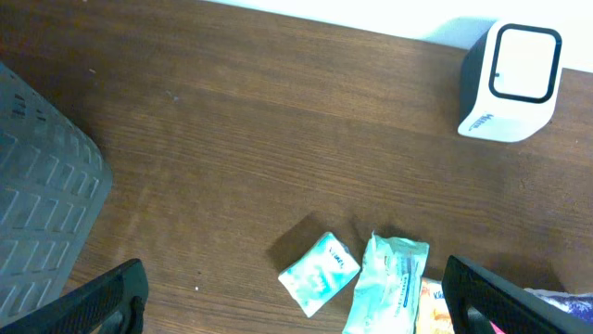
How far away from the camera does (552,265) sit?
1.166 ft

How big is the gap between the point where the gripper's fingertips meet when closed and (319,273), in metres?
0.235

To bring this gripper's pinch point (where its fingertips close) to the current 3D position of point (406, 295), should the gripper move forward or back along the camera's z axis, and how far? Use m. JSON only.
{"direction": "forward", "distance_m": 0.208}

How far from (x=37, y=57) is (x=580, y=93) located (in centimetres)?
77.3

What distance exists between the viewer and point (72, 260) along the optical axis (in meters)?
0.325

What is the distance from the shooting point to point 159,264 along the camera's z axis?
343 millimetres

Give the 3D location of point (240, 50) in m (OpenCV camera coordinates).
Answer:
(-0.081, -0.168, 0.431)

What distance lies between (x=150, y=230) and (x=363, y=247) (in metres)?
0.253

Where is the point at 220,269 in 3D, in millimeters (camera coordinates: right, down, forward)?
(-88, 116, 343)

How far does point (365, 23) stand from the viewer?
1.450ft

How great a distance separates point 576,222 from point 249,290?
0.410 m

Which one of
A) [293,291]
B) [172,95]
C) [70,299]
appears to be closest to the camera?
[70,299]

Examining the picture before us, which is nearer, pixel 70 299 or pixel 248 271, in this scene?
pixel 70 299

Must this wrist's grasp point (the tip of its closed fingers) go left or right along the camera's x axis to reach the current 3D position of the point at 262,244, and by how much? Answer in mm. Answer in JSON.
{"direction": "left", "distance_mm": 39}

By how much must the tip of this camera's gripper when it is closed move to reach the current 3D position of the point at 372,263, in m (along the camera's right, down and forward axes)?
(0.080, 0.068, 0.222)

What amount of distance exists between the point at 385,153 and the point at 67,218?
0.360 meters

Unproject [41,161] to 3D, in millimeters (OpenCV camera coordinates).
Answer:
(-205, -5, 239)

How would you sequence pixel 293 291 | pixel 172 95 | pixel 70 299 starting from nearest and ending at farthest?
pixel 70 299, pixel 293 291, pixel 172 95

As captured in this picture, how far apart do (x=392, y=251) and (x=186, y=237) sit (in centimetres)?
23.3

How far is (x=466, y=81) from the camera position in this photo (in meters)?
0.395

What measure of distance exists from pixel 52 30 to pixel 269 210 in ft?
1.354

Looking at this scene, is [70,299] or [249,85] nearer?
[70,299]

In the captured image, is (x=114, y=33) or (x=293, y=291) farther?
(x=114, y=33)

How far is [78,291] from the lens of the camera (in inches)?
2.82

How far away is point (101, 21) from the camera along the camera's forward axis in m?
0.439

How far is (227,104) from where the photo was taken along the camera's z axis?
406 mm

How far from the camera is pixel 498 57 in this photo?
34.6 cm
